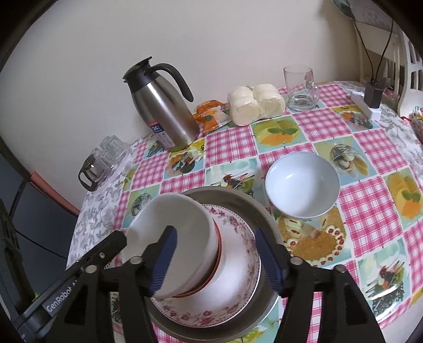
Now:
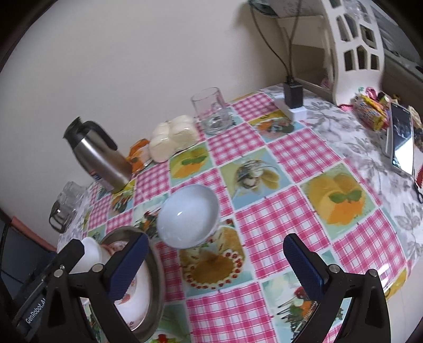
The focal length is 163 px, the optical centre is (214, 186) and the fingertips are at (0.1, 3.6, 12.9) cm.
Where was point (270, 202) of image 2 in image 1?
[363, 186]
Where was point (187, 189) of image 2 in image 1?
[295, 154]
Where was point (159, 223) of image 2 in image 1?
[267, 186]
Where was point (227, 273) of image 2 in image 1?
[330, 250]
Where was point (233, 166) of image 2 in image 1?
[327, 145]
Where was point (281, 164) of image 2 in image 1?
[367, 154]
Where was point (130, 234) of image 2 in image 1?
[220, 197]
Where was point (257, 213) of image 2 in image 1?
[354, 194]
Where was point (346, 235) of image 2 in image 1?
[411, 228]
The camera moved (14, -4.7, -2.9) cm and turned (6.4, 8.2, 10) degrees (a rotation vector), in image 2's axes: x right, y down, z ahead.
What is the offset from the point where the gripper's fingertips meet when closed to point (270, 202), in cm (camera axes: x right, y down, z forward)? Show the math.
In image 1: (363, 186)
Lens distortion: too large to triangulate
Depth ≈ 26.7 cm
Right of the camera ≈ 9.6 cm
Down from the camera ≈ 2.8 cm
Offset = (right, down, depth) - fingertips = (9.6, 2.8, 26.7) - (0.1, 3.6, 12.9) = (9.5, -0.8, 13.8) cm
If I closed now, would that point be between the fingertips? no
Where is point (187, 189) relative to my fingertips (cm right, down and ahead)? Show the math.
In image 1: (295, 154)
Lens distortion: too large to triangulate
Depth ≈ 28.7 cm
Right of the camera = (x - centre x) · depth / focal length = (187 - 214) · 28.7 / 163 = -4.8 cm
Down from the camera = (y - centre y) · depth / focal length = (189 - 186) · 28.7 / 163 = 0.5 cm
Offset = (right, down, depth) - fingertips = (-4.8, 0.5, 28.7) - (0.1, 3.6, 12.9) = (-4.9, -3.1, 15.8) cm
If I closed now, would that point be between the fingertips? no
